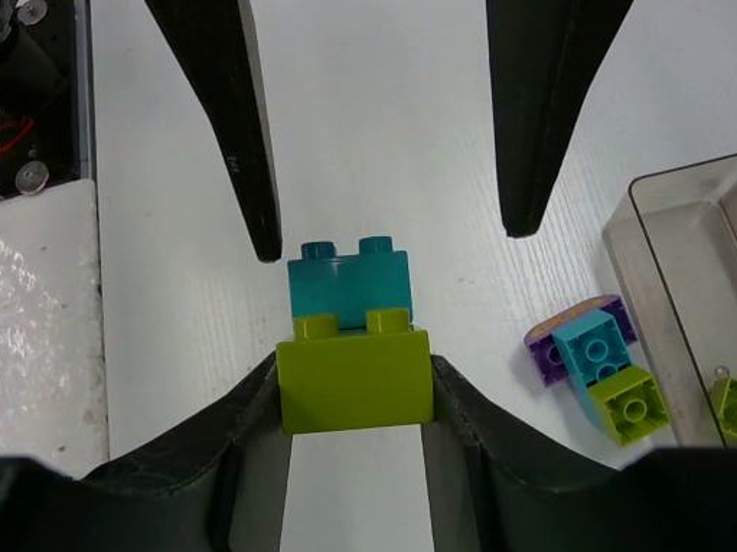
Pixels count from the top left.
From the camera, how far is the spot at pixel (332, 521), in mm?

348

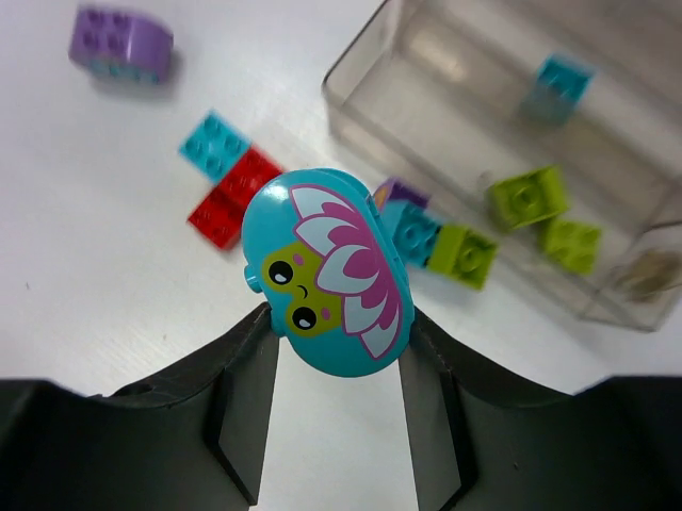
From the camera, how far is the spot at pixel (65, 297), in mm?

285

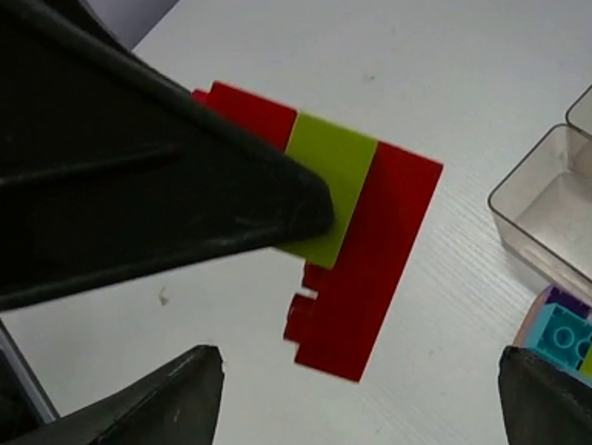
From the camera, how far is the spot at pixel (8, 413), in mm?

543

